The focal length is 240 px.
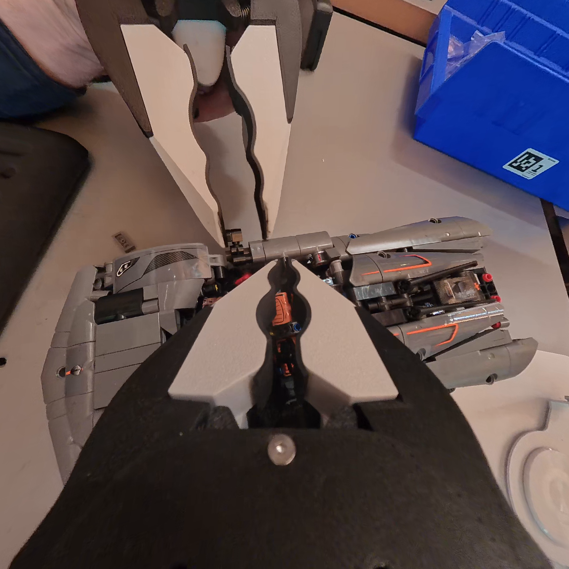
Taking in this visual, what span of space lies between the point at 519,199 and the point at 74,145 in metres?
0.48

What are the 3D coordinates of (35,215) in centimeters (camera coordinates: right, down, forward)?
(-17.1, -4.7, 16.4)

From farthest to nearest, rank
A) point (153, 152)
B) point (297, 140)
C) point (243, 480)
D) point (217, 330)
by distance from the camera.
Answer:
point (297, 140) > point (153, 152) > point (217, 330) > point (243, 480)

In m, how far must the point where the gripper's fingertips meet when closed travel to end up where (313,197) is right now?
0.12

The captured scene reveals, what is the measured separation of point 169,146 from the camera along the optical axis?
118mm

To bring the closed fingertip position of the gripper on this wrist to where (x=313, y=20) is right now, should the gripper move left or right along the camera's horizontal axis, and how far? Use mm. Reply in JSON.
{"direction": "right", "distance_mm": 30}

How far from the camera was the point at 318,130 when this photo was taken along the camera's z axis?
271mm

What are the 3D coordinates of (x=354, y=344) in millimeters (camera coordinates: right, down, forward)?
(23, 20, 78)

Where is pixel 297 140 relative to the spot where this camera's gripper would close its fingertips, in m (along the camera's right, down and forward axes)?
(0.013, -0.141, 0.107)

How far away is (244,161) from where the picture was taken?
236 mm

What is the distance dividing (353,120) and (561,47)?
1.029 ft

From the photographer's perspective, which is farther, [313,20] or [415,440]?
[313,20]

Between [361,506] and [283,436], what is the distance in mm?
18

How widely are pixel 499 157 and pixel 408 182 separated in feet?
0.40

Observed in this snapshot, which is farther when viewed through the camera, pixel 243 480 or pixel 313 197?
pixel 313 197

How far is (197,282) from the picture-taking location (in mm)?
137

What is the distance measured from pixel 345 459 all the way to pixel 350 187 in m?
0.26

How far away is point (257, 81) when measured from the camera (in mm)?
121

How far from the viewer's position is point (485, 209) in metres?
0.29

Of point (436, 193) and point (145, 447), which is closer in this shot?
point (145, 447)

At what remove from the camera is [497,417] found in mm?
203

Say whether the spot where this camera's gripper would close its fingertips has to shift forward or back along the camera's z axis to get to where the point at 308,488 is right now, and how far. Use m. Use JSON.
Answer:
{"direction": "back", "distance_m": 0.108}

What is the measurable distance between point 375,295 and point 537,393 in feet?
0.71

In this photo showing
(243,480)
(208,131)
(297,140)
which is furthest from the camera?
(297,140)

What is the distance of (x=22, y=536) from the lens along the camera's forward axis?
0.413 ft

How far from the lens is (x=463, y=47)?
32.1 cm

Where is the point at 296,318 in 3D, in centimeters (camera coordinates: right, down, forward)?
(0.5, 1.5, 10.9)
